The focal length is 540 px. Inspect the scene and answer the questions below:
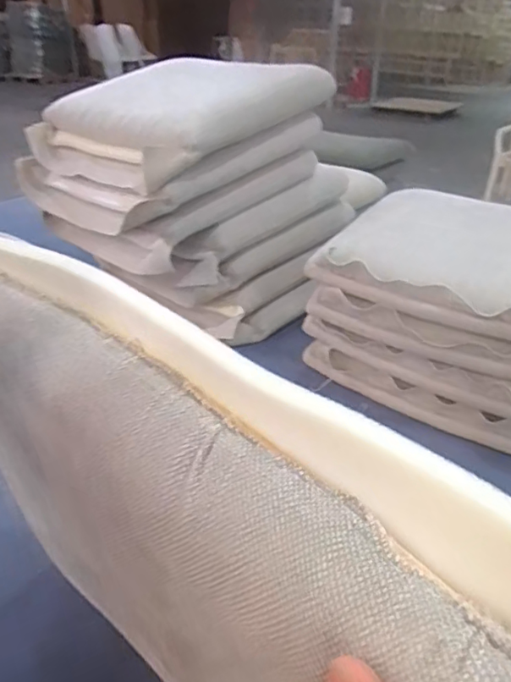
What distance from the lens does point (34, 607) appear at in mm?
578

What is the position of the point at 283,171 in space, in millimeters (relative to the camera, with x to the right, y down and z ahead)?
(53, -320, 1027)

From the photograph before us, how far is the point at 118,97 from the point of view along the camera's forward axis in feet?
3.807

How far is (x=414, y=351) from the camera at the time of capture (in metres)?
0.784

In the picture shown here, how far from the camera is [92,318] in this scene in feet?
0.931

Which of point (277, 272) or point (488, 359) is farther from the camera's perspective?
point (277, 272)

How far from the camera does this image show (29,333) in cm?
29.6

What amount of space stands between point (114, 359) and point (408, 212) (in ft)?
2.583

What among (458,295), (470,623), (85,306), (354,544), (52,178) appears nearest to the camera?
(470,623)

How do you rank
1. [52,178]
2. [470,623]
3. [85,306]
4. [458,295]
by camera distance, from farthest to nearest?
1. [52,178]
2. [458,295]
3. [85,306]
4. [470,623]

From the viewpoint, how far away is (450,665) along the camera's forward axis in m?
0.151

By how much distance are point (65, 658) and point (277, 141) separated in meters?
0.836

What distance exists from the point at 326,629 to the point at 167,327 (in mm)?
137

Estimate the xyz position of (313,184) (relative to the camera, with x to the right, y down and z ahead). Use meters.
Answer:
(0.117, -0.315, 1.099)

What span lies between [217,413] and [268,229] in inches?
33.51

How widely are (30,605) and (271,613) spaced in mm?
502

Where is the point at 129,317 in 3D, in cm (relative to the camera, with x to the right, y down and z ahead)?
(-6.1, -1.1, 26.3)

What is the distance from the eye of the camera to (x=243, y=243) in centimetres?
100.1

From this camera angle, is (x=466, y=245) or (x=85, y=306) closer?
(x=85, y=306)

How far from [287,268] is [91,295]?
0.827 m

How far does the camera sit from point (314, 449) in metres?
0.199

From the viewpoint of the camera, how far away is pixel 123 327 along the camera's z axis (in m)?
0.269

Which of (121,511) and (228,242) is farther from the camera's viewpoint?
(228,242)
